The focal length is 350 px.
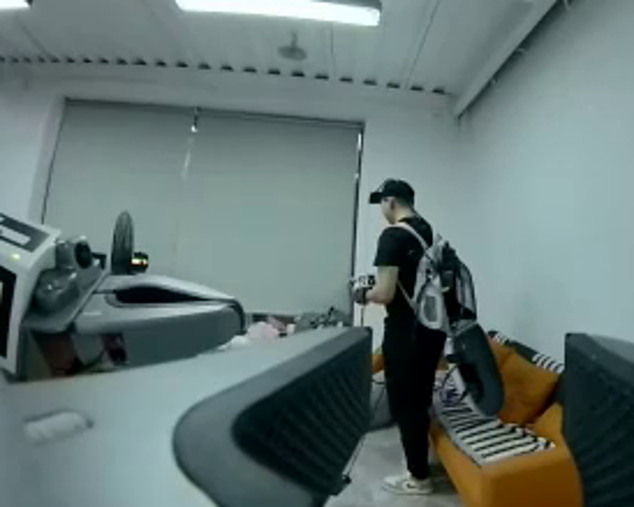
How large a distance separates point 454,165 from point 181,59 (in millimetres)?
2760

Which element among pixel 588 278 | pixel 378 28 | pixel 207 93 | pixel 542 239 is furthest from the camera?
pixel 207 93

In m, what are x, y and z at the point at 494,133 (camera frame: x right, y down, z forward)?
(1.328, -0.915, 2.353)

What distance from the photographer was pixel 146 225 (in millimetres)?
3580

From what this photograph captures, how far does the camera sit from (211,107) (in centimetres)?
345.0

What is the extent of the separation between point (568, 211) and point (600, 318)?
55.5cm

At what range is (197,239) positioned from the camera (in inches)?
138.96

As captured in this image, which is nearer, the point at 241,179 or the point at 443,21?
the point at 443,21

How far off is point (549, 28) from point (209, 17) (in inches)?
94.02

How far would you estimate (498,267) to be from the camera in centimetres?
231.9

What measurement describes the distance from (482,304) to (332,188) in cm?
173.2

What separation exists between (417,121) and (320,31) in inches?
51.82

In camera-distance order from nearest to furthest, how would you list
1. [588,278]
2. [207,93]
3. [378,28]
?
1. [588,278]
2. [378,28]
3. [207,93]

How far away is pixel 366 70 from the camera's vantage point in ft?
9.27

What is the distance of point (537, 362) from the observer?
164.7 centimetres

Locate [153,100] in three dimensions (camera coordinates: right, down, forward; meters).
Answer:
(-1.711, -1.390, 3.443)

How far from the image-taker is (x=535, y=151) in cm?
170.2

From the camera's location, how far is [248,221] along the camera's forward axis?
3.48 meters

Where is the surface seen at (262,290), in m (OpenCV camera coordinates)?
(-0.496, 0.337, 3.465)

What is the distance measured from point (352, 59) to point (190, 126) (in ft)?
5.91

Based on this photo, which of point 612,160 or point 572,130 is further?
point 572,130

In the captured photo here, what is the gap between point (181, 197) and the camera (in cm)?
354.6
